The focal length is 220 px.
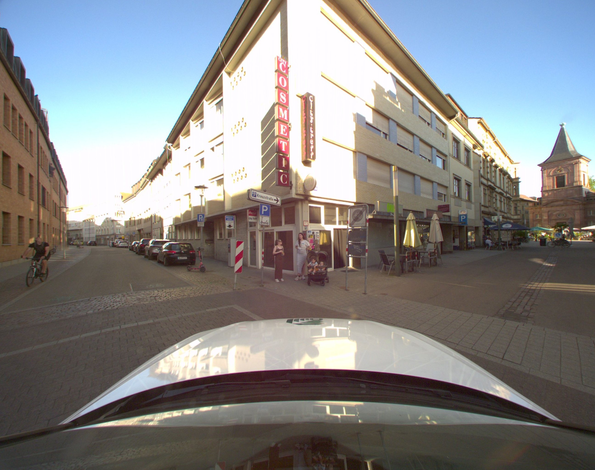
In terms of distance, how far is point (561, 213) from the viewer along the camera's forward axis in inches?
2403

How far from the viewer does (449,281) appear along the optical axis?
25.7ft

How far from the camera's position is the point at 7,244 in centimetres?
1477

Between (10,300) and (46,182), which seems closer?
(10,300)

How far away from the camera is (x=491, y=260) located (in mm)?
13991

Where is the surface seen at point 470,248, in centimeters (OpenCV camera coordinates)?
(1814, 158, 2392)

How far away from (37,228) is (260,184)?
23987 millimetres

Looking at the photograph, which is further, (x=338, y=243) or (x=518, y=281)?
(x=338, y=243)

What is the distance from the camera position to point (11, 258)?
14797 mm

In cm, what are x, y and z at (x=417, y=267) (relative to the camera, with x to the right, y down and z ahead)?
(527, 151, 1016)

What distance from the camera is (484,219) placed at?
27816 mm

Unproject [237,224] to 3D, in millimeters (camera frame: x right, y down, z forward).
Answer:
(-3868, -562, 13378)

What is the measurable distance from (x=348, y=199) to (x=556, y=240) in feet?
109

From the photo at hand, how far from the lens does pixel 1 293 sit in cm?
715

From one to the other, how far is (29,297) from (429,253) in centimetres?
1482

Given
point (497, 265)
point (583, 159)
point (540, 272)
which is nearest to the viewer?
point (540, 272)

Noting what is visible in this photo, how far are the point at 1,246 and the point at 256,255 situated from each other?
16.1m

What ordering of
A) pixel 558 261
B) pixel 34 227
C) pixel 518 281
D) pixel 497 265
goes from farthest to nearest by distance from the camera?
pixel 34 227 → pixel 558 261 → pixel 497 265 → pixel 518 281

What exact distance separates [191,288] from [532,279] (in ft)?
39.9

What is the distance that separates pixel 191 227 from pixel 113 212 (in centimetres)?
6741

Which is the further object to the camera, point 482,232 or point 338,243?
point 482,232

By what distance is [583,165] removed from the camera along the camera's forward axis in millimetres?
59249

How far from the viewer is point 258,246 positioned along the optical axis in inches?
452
